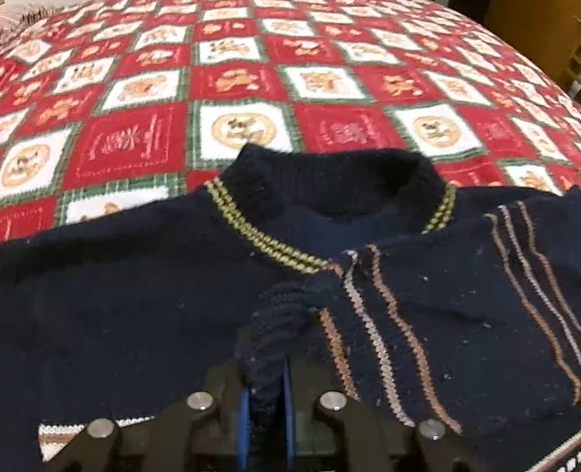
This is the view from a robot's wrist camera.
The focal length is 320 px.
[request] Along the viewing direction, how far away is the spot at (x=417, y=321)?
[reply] 6.2 inches.
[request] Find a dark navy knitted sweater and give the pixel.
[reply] (x=118, y=298)
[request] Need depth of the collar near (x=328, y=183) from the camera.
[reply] 8.1 inches.
